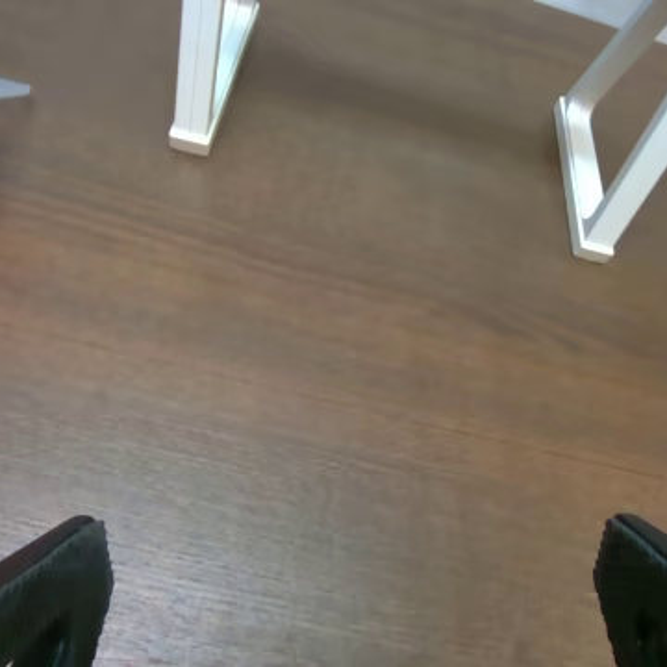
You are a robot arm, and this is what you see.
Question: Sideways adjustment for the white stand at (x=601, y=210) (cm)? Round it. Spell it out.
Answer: Right sixteen centimetres

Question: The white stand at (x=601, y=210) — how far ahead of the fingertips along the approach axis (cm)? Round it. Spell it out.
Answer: Thirty-three centimetres

